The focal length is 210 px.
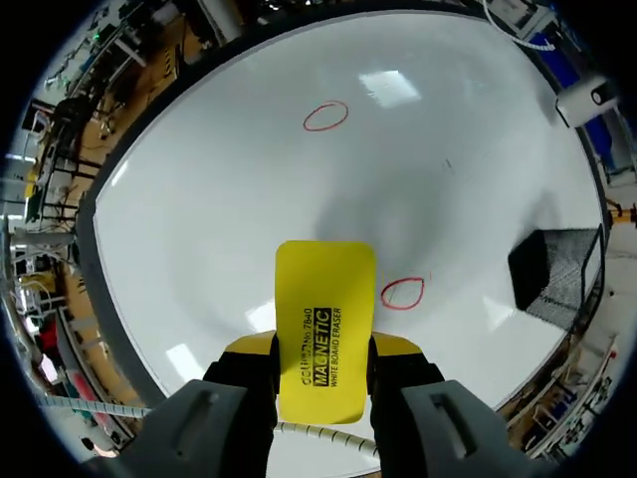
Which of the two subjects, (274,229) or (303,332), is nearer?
(303,332)

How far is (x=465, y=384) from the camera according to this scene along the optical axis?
15.2 centimetres

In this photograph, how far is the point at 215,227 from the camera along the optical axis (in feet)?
0.549

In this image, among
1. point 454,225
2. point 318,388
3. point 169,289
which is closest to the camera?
point 318,388

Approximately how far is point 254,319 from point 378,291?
0.107m

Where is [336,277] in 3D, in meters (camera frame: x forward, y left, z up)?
(0.092, -0.006, -0.015)

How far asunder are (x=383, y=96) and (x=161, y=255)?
0.272m

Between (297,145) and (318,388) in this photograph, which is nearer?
(318,388)

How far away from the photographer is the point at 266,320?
0.166m

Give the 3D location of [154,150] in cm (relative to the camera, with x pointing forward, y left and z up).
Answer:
(17.3, 20.4, 11.2)

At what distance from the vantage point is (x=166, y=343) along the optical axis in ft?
0.579

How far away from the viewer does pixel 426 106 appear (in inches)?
5.93

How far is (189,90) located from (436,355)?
40.3cm

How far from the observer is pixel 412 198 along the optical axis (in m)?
0.155

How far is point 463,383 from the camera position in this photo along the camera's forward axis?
0.152 metres

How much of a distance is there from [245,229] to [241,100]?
0.134 m

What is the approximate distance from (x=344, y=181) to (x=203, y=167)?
13.4 cm

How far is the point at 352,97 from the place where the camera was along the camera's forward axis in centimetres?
15.6

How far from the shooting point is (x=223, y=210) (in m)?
0.166

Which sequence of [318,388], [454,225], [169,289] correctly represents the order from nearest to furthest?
[318,388], [454,225], [169,289]

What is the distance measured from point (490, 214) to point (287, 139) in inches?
7.72

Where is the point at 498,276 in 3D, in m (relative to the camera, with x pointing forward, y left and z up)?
(0.149, -0.168, -0.032)

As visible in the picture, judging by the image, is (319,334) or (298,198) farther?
(298,198)
